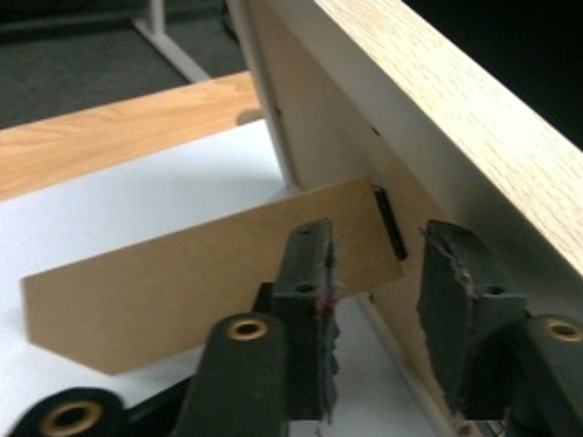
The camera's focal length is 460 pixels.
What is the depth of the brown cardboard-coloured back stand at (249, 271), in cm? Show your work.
Real size ≈ 17.7 cm
Edges: (30, 338), (386, 230)
Apparent size = √((386 − 30)² + (338 − 230)²) = 372 px
Distance from the camera = focal length × real size ÷ apparent size = 460 × 17.7 ÷ 372 = 21.9 cm
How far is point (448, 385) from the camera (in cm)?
8.8
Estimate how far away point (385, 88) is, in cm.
11.9
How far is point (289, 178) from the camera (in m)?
0.331
